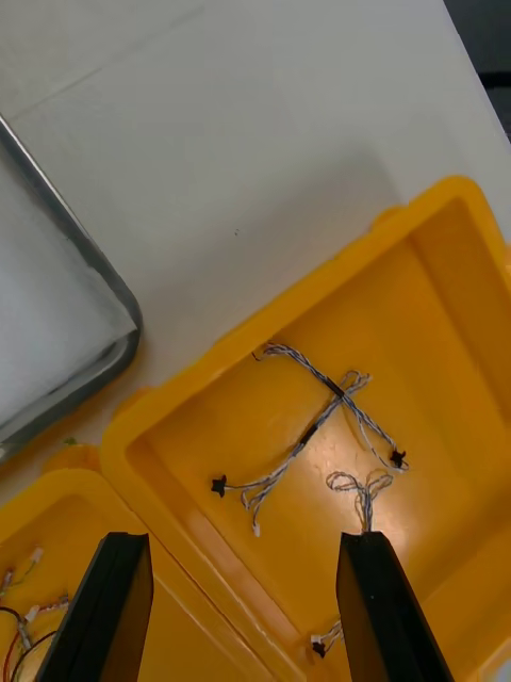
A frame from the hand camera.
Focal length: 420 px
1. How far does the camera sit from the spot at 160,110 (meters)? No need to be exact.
~0.29m
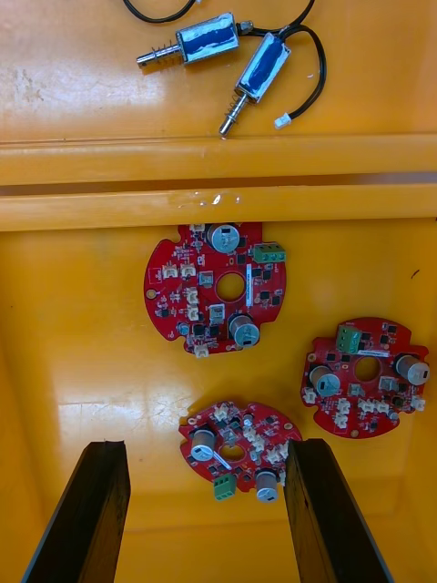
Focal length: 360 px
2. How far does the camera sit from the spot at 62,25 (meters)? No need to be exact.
~0.19m
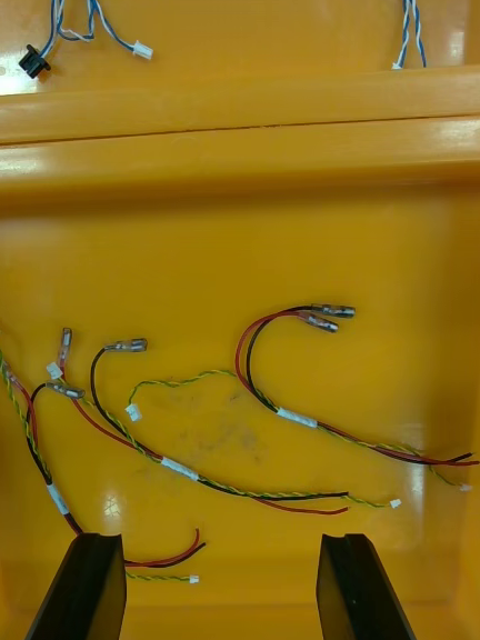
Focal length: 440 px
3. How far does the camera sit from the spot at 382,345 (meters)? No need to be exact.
~0.24m
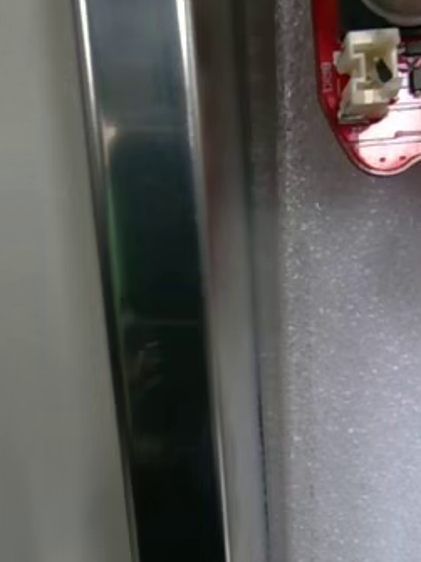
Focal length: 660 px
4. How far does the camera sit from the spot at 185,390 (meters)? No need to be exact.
~0.07m
